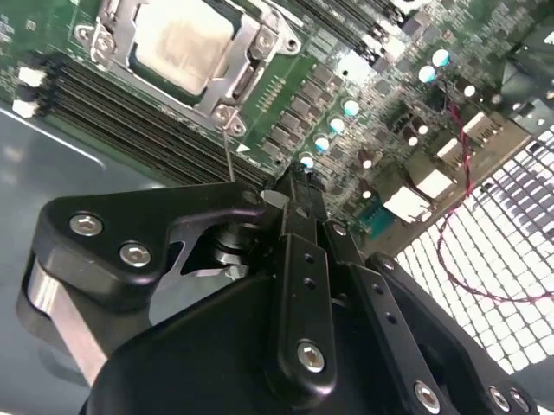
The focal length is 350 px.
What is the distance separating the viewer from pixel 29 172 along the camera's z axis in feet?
0.689

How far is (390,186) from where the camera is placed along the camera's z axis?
0.664ft

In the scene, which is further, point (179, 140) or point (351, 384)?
point (179, 140)

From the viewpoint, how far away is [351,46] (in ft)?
0.568

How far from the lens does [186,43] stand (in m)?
0.172

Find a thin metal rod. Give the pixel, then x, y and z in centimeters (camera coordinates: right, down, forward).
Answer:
(227, 147), at (-2.9, -3.6, 20.9)

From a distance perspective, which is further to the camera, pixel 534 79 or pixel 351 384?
pixel 534 79

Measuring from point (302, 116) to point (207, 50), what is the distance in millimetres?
61

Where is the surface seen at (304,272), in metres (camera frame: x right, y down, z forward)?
(0.007, 0.016, 0.085)

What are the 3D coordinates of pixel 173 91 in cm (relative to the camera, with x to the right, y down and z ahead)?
(-5.6, -6.4, 19.0)

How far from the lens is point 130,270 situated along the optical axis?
0.215 ft

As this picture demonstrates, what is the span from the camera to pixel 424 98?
18.9cm

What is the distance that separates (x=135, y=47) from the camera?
17.5cm

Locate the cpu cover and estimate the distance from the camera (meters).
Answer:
(249,71), 0.181 meters

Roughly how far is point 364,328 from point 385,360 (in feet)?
0.037

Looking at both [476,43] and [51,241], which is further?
[476,43]

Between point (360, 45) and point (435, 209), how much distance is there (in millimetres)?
99

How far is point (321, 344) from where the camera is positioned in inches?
2.59

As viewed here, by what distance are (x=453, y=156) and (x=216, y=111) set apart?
135 mm
